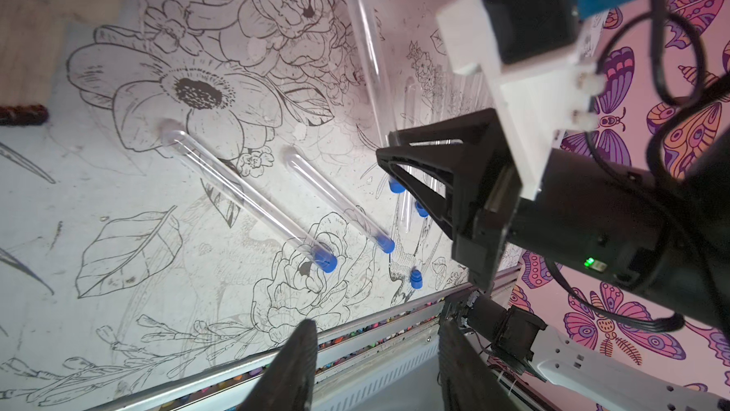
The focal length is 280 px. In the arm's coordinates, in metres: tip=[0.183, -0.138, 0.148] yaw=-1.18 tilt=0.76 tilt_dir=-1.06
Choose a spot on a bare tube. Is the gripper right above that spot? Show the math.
Bare tube: at (176, 139)
Where the gripper would land: (381, 336)
Error right in the image ≈ -0.026 m
Error up in the image ≈ 0.044 m
Image right, in the arm's axes = (cos(yaw), sin(yaw)) = (cos(-1.18), sin(-1.18)) = (0.381, -0.925)
Image up, in the arm's axes = (-sin(yaw), cos(yaw)) = (0.925, 0.381)
Move = error right · image right + error up · image up = -0.026 · (0.381, -0.925) + 0.044 · (0.925, 0.381) = (0.031, 0.041) m
Goal = tip + move = (0.183, -0.138) + (0.031, 0.041) = (0.214, -0.097) m
Length of the move = √(0.031² + 0.041²) = 0.051 m
Lined up (within 0.02 m)? 0.051 ≥ 0.02, so no
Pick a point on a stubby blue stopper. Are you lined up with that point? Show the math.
Stubby blue stopper: at (417, 283)
Where the gripper would land: (381, 336)
Error right in the image ≈ 0.188 m
Error up in the image ≈ -0.176 m, ignoring height (the point only appears above the landing spot because of the viewpoint)
Image right, in the arm's axes = (cos(yaw), sin(yaw)) = (cos(-1.18), sin(-1.18)) = (0.381, -0.925)
Image up, in the arm's axes = (-sin(yaw), cos(yaw)) = (0.925, 0.381)
Move = error right · image right + error up · image up = 0.188 · (0.381, -0.925) + (-0.176) · (0.925, 0.381) = (-0.091, -0.241) m
Goal = tip + move = (0.183, -0.138) + (-0.091, -0.241) = (0.092, -0.379) m
Length of the move = √((-0.091)² + (-0.241)²) = 0.258 m
Lined up (within 0.02 m)? 0.258 ≥ 0.02, so no
